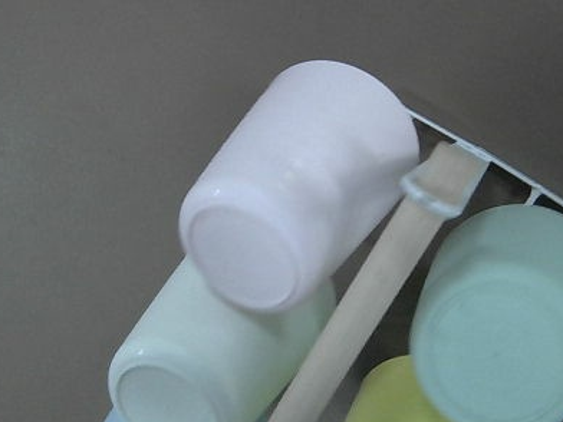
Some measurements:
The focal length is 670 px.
camera depth of the point at (20,398): 479 mm
front-most of the point at (33,138), the point at (293,217): the point at (293,217)
the point at (440,273) camera range: 228 mm
depth reading for the point at (313,3): 376 mm
